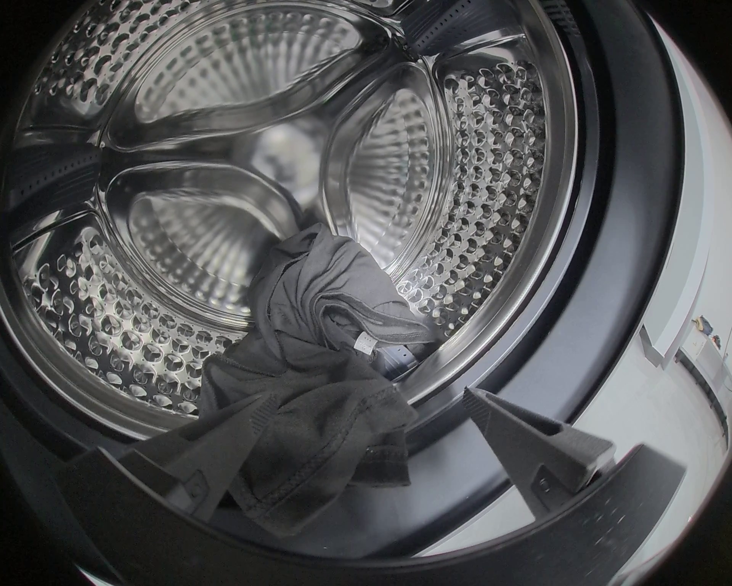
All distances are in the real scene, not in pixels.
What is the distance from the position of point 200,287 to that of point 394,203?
311 mm

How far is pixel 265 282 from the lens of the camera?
8.00 inches

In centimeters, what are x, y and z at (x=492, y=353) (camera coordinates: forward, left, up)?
(11.7, -8.6, -4.1)

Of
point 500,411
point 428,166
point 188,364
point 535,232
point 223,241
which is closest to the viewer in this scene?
point 500,411

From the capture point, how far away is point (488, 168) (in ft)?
0.692

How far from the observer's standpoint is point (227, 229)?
0.210 meters

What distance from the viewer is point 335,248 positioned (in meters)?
0.227

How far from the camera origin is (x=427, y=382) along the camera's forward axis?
12.4cm

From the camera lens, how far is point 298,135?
0.586ft

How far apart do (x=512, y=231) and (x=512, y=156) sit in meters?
0.093

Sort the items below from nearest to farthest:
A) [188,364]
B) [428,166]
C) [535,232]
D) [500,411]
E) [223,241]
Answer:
[500,411] < [535,232] < [188,364] < [223,241] < [428,166]

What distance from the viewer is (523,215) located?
186mm

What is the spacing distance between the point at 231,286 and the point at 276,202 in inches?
5.22

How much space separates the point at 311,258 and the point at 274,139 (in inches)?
5.59

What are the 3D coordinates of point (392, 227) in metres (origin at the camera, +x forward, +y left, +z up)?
(0.317, -0.044, 0.108)

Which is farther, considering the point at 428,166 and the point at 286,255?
the point at 428,166

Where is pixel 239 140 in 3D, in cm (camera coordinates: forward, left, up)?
(15.6, 13.4, 16.2)

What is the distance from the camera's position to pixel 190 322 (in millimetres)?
202

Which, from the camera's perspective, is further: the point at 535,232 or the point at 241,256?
the point at 241,256

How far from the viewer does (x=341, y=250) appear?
226mm

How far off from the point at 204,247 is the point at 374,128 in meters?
0.271

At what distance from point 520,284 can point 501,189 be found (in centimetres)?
16.3

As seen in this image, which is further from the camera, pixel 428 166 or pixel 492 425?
pixel 428 166
